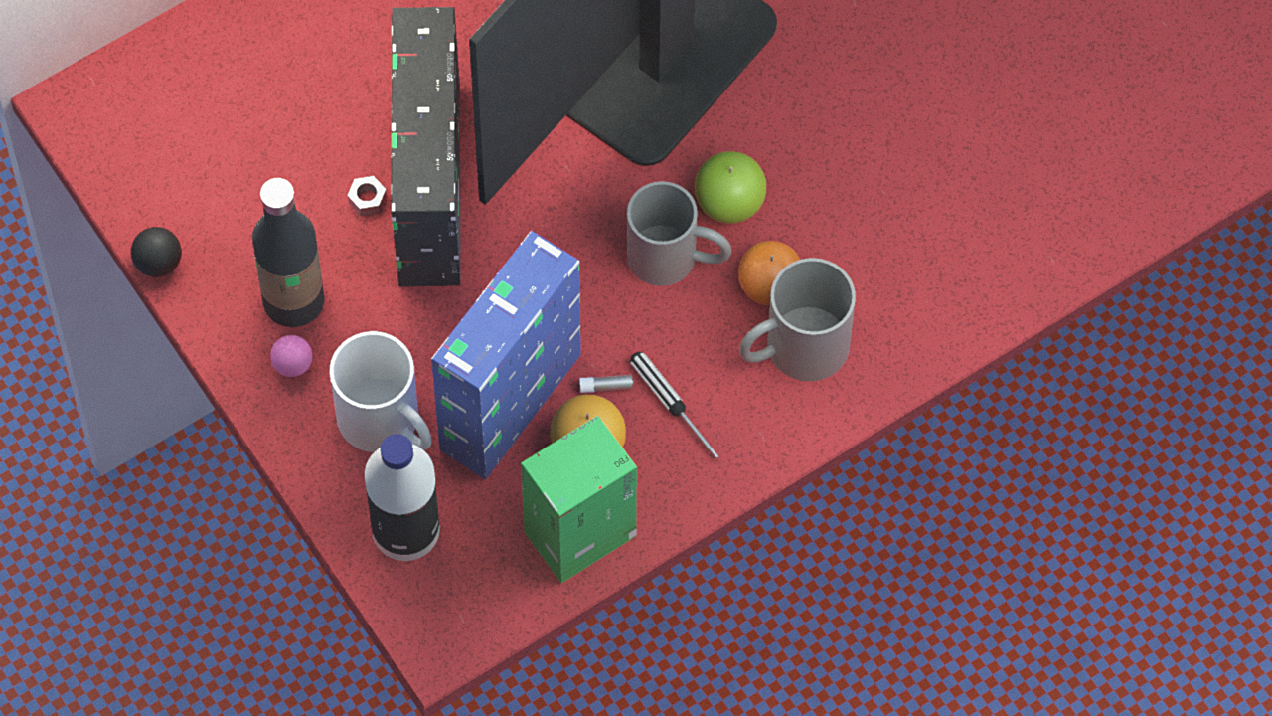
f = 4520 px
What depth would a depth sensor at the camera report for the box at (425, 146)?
4.26m

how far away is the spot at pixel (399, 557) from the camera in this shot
4.26m

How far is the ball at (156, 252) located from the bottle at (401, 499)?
0.40m

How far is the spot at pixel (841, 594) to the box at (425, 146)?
1.20m

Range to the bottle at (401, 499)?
4.14m

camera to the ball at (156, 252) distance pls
4.35m

